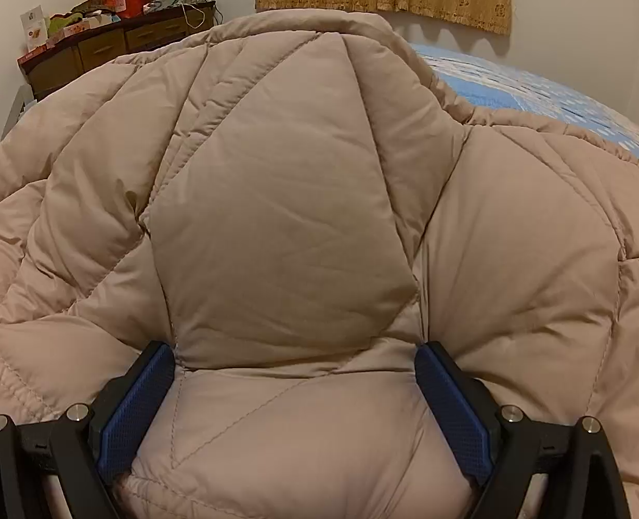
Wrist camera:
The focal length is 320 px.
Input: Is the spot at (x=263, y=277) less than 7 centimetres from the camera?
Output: no
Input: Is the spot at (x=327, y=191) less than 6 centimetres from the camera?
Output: no
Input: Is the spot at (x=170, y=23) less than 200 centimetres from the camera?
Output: yes
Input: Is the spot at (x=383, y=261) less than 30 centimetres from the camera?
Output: yes
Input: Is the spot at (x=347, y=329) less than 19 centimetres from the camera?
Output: yes
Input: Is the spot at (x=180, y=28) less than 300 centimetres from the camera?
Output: yes
